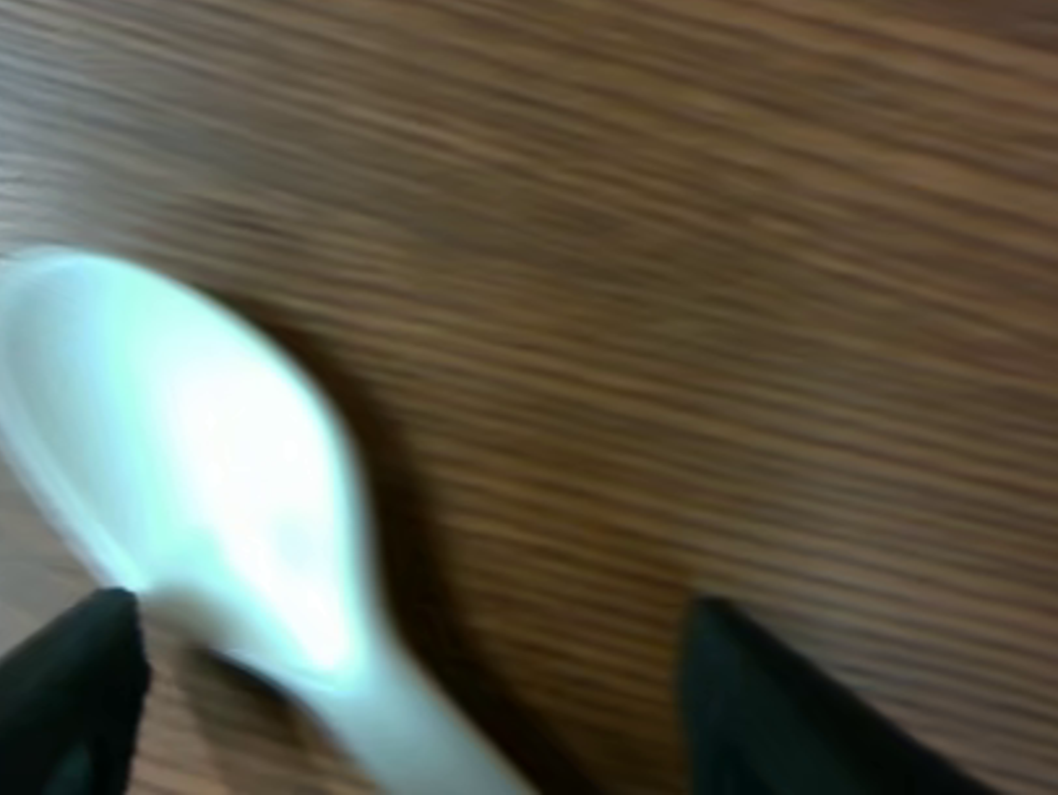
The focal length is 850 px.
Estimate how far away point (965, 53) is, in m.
0.10
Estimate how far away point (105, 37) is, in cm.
10.8
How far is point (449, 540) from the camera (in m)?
0.10
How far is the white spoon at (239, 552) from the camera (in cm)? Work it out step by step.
Physical size ≈ 3.0 cm
Opposite edges: (174, 618), (349, 443)
Apparent size = sqrt((349 - 174)^2 + (618 - 443)^2) = 247 px
Depth = focal length * physical size / apparent size = 850 * 3.0 / 247 = 10.3 cm
